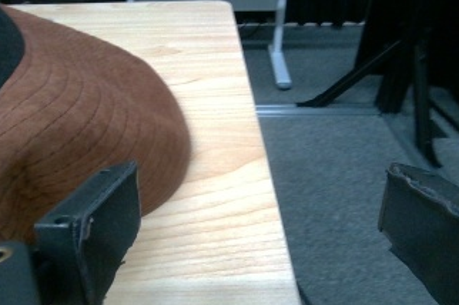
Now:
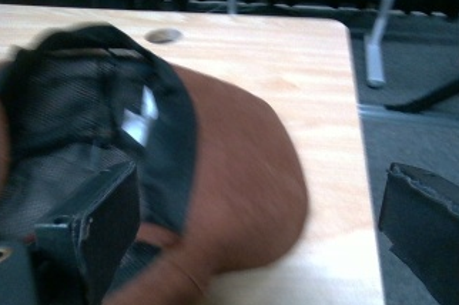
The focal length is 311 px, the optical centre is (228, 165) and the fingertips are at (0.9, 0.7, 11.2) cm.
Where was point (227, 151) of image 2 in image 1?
[67, 77]
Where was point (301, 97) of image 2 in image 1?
[185, 59]
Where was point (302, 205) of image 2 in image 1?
[181, 142]
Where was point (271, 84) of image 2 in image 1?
[153, 53]
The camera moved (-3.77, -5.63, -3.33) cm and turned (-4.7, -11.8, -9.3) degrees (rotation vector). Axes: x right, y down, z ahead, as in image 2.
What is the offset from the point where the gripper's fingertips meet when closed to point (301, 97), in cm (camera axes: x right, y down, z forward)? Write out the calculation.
Same point in image 1: (185, 59)
Lens distortion: small
Without the rotation = (185, 59) rotated by (4.7, 11.8, 9.3) degrees = (269, 29)
Parallax in y = 29 - 97 = -68 px
Pixels from centre = 29 - 165 = -136 px
Depth = (focal length * move down - pixels from centre * move ahead) / parallax = (311 * (-5.63) - (-136) * (-3.33)) / (-68) = (-1750.93 - 452.88) / (-68) = -2203.81 / (-68) = 32.4 cm
Right of the camera = (x - centre x) * depth / focal length = (301 - 228) * 32.4 / 311 = 7.6 cm
Down from the camera = (y - centre y) * depth / focal length = (97 - 165) * 32.4 / 311 = -7.1 cm
Offset = (right, down, depth) - fingertips = (7.6, -7.1, 32.4) - (0.9, 0.7, 11.2) = (6.7, -7.8, 21.2) cm
Between the fingers? no
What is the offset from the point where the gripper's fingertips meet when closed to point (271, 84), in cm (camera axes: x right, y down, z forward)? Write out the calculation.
Same point in image 1: (153, 53)
Lens distortion: small
Without the rotation = (153, 53) rotated by (4.7, 11.8, 9.3) degrees = (238, 20)
Parallax in y = 20 - 84 = -64 px
Pixels from centre = 20 - 165 = -145 px
Depth = (focal length * move down - pixels from centre * move ahead) / parallax = (311 * (-5.63) - (-145) * (-3.33)) / (-64) = (-1750.93 - 482.85) / (-64) = -2233.78 / (-64) = 34.9 cm
Right of the camera = (x - centre x) * depth / focal length = (271 - 228) * 34.9 / 311 = 4.8 cm
Down from the camera = (y - centre y) * depth / focal length = (84 - 165) * 34.9 / 311 = -9.1 cm
Offset = (right, down, depth) - fingertips = (4.8, -9.1, 34.9) - (0.9, 0.7, 11.2) = (3.9, -9.8, 23.7) cm
Between the fingers? no
